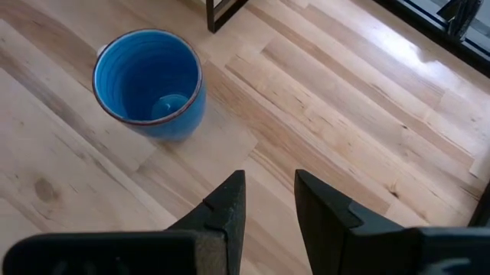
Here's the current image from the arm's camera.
Query: Is the target, the blue mug at x=147, y=81, left or right of where the fingers are?
[1] left [2] right
Result: 1
Query: would 7.4 cm of forward travel leave the gripper short of the blue mug at x=147, y=81
[1] Yes [2] No
Result: 1
Query: Looking at the wrist camera feed, what's the up/down separation between the blue mug at x=147, y=81 and the gripper's pointing line?
[1] 2.1 cm down [2] 2.1 cm up
Result: 2
